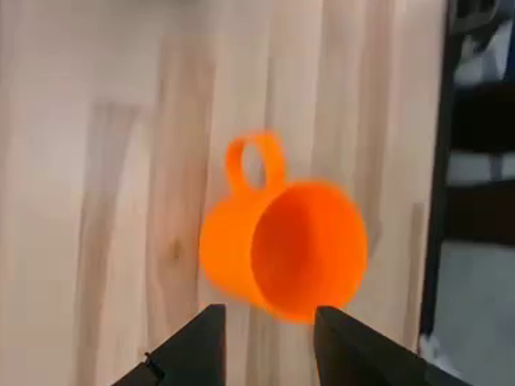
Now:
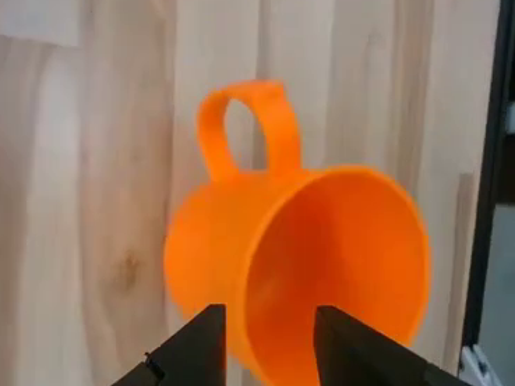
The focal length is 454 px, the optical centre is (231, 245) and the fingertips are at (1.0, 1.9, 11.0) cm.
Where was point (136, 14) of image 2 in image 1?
[189, 90]
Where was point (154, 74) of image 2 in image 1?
[198, 128]
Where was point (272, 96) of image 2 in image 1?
[269, 139]
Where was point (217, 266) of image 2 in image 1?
[231, 253]
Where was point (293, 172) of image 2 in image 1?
[281, 183]
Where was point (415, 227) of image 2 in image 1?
[356, 225]
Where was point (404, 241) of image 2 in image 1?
[348, 235]
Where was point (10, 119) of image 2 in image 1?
[112, 155]
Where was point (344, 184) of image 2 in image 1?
[306, 193]
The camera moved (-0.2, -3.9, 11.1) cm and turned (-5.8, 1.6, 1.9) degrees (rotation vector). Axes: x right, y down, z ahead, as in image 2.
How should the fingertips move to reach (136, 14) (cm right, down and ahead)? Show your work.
Match in image 1: (189, 90)
Lens distortion: small
Without the rotation = (189, 90) rotated by (5.8, -1.6, -1.9) degrees = (168, 38)
Parallax in x = 168 − 136 = 32 px
Pixels from centre = 168 − 231 = -63 px
Depth = (focal length × move right − pixels from centre × move ahead) / parallax = (454 × (-0.2) − (-63) × 11.1) / 32 = (-90.8 − (-699.3)) / 32 = 608.5 / 32 = 19.0 cm
Right of the camera = (x − centre x) × depth / focal length = (136 − 231) × 19.0 / 454 = -4.0 cm
Down from the camera = (y − centre y) × depth / focal length = (14 − 245) × 19.0 / 454 = -9.7 cm
From the fingertips = (right, down, depth) − fingertips = (-4.0, -9.7, 19.0) − (1.0, 1.9, 11.0) = (-5.0, -11.6, 8.0) cm
Between the fingers? no
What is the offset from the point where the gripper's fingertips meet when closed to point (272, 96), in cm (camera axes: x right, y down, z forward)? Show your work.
Match in image 1: (269, 139)
Lens distortion: small, but the parallax is too slight for a reliable depth
Depth ≈ 15.1 cm
Right of the camera = (x − centre x) × depth / focal length = (272 − 231) × 15.1 / 454 = 1.4 cm
Down from the camera = (y − centre y) × depth / focal length = (96 − 245) × 15.1 / 454 = -5.0 cm
From the fingertips = (right, down, depth) − fingertips = (1.4, -5.0, 15.1) − (1.0, 1.9, 11.0) = (0.4, -6.9, 4.1) cm
Between the fingers? no
